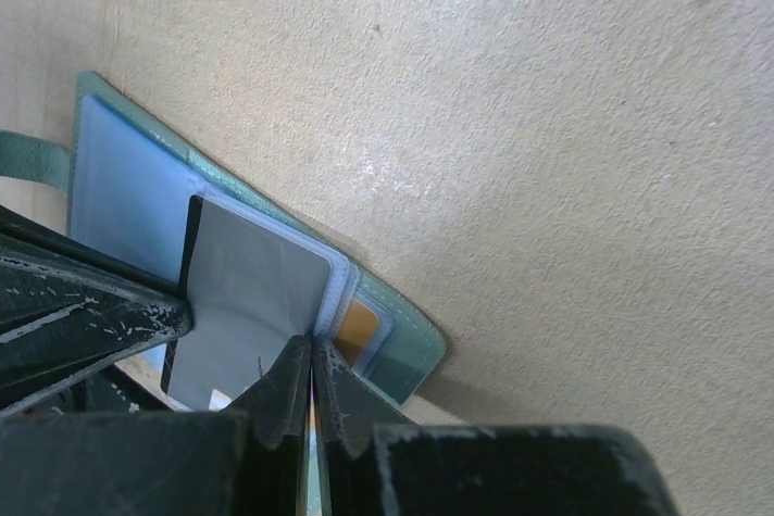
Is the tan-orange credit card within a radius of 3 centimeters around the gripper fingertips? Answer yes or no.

Yes.

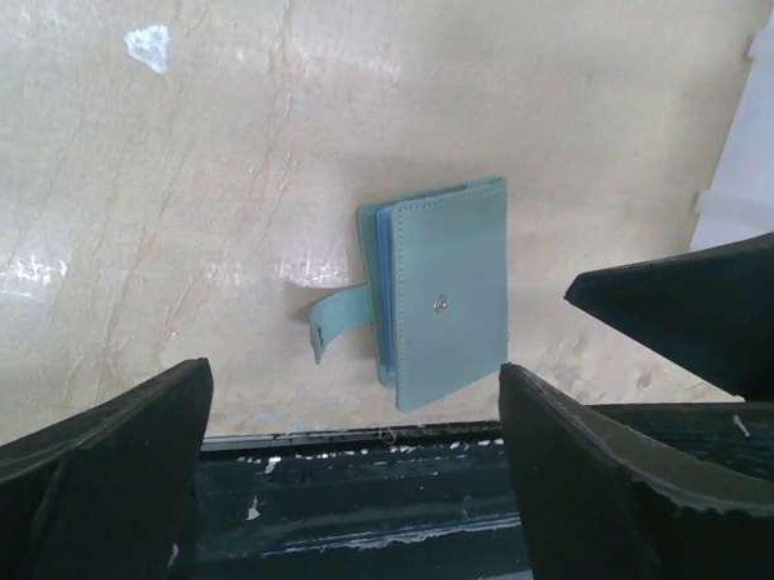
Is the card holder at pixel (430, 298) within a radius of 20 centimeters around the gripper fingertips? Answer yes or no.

Yes.

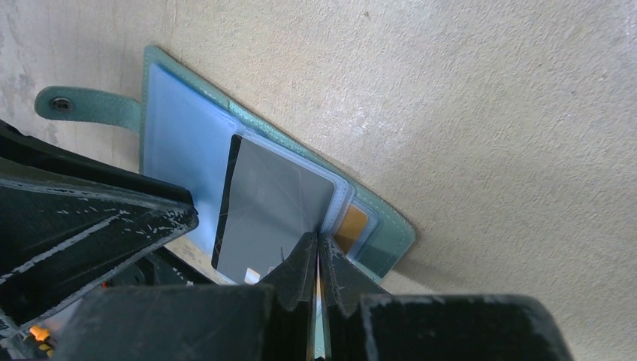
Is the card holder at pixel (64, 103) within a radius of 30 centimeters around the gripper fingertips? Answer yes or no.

Yes.

